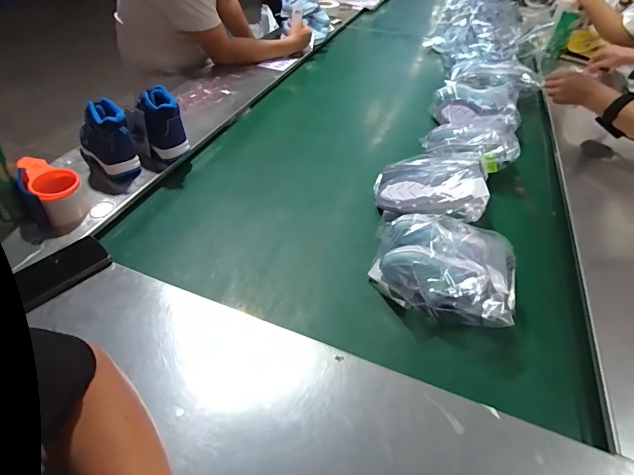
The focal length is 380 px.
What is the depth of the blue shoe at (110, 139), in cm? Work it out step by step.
Edge pixels: (93, 101), (119, 181)
Real span parallel to the image plane: about 17.6 cm
Apparent span = sqrt((119 - 93)^2 + (181 - 101)^2) = 84 px
Distance = focal length * real span / apparent span = 380 * 17.6 / 84 = 79.6 cm
